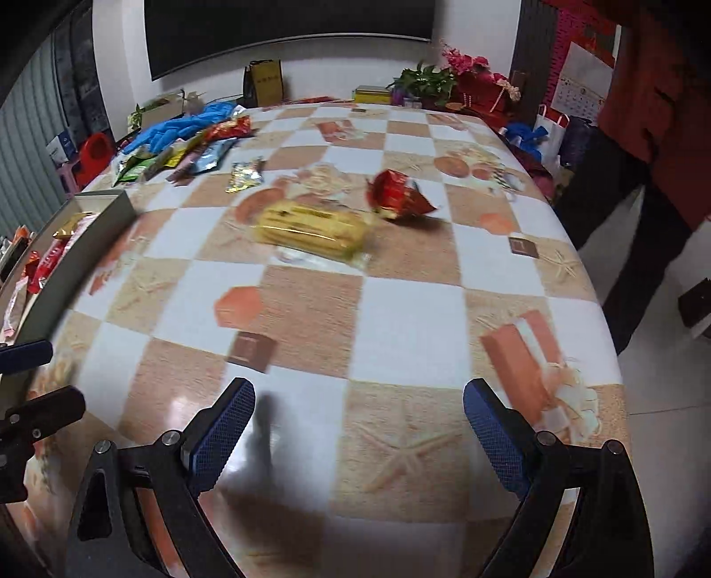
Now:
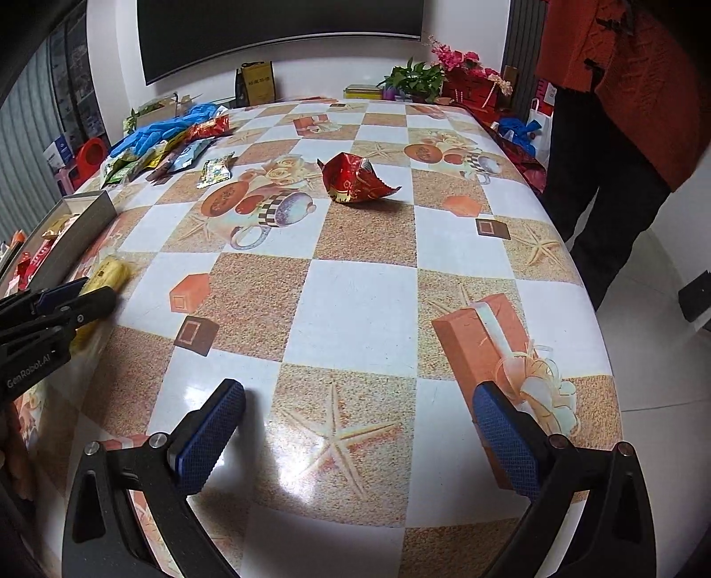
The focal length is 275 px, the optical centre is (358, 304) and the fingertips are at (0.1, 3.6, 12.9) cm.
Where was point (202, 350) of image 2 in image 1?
[262, 368]
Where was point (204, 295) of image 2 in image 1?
[255, 310]
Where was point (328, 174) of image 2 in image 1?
[374, 191]
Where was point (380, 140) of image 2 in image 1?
[409, 151]
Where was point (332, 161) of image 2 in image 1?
[378, 178]
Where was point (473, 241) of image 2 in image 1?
[508, 260]
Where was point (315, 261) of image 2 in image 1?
[368, 278]
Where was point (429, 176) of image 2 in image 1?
[462, 192]
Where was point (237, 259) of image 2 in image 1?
[286, 273]
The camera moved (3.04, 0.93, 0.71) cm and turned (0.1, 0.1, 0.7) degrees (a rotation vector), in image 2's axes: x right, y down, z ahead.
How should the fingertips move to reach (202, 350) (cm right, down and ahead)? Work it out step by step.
In image 1: (262, 368)
Lens distortion: too large to triangulate
Depth by eye ≈ 12.2 cm
Right of the camera ≈ -7.9 cm
Down from the camera ≈ 2.4 cm
Offset = (right, down, depth) - fingertips = (-7.9, 2.4, 12.2) - (0.1, 3.6, 12.9) = (-8.0, -1.2, -0.7) cm
Between the fingers? no
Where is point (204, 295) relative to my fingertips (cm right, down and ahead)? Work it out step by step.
In image 1: (255, 310)
Lens distortion: too large to triangulate
Depth by eye ≈ 14.2 cm
Right of the camera ≈ -9.0 cm
Down from the camera ≈ -0.5 cm
Offset = (right, down, depth) - fingertips = (-9.0, -0.5, 14.2) - (0.1, 3.6, 12.9) = (-9.1, -4.1, 1.3) cm
Between the fingers? no
